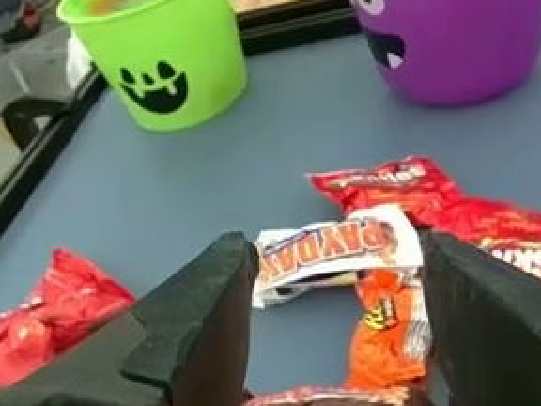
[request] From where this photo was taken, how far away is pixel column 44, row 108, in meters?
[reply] 0.58 m.
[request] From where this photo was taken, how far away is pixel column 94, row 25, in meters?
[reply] 0.45 m.
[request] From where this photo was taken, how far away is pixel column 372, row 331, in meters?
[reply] 0.28 m.
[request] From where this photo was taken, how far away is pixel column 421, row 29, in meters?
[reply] 0.37 m.
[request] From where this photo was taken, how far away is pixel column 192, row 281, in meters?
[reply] 0.09 m.
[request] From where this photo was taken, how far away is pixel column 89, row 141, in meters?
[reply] 0.55 m.
